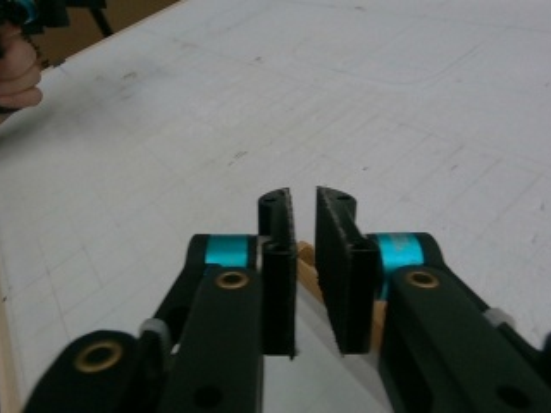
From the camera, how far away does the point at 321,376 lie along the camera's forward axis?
0.448ft

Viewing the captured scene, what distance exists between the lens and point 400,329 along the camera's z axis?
6.8 cm

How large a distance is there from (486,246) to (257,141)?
0.152 metres

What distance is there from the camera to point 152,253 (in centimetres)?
20.4

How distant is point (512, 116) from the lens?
207 mm

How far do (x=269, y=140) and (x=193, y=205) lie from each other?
69 mm

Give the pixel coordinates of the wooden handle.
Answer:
[307,262]

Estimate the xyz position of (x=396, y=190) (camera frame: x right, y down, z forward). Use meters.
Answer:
(0.061, -0.008, 0.191)

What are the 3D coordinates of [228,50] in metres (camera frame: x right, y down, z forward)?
(-0.049, -0.162, 0.387)

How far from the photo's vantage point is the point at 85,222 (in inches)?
9.46

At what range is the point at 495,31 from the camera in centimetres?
27.5

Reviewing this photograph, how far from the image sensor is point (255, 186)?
22.1 cm

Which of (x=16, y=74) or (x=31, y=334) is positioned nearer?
(x=31, y=334)

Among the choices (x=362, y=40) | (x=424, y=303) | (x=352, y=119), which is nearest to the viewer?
(x=424, y=303)

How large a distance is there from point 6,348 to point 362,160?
0.211 m

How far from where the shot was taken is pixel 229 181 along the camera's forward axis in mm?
231

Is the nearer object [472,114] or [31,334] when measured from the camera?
[31,334]

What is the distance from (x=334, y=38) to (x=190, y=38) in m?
0.199
